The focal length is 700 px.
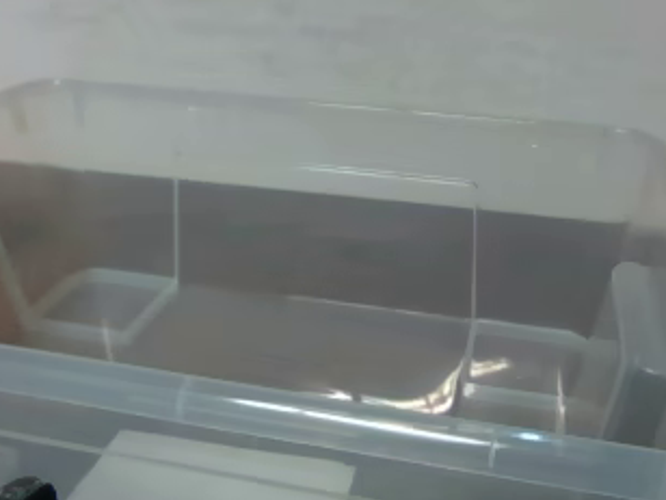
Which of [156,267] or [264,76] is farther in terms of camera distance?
[264,76]

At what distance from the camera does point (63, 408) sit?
201 millimetres

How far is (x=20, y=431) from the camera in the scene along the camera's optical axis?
0.213 metres

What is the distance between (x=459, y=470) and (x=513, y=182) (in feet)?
0.789

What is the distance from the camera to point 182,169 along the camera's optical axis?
442 millimetres

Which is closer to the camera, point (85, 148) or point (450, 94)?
point (85, 148)

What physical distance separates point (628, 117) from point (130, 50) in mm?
426

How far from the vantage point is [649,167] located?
348 millimetres

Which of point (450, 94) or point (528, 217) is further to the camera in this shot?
point (450, 94)

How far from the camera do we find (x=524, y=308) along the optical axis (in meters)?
0.412

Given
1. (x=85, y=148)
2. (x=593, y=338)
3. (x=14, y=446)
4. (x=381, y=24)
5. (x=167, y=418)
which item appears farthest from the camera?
(x=381, y=24)

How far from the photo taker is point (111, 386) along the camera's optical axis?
18.5 cm

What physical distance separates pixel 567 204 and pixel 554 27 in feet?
0.665

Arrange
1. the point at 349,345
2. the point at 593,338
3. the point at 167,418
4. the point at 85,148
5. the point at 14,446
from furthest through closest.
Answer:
the point at 85,148 → the point at 349,345 → the point at 593,338 → the point at 14,446 → the point at 167,418

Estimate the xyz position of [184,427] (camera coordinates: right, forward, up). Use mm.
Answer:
(-39, 187, -47)

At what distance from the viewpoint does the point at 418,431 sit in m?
0.163

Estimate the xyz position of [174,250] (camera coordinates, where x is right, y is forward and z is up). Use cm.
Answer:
(-10.5, 48.0, -0.1)

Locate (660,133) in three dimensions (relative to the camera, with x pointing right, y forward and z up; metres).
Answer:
(0.251, 0.521, 0.089)

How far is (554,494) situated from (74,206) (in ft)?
1.251

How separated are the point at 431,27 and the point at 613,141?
0.768 ft

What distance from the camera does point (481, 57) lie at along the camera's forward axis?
0.543m

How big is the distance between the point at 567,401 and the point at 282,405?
9.89 inches

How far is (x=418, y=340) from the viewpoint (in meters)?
0.416
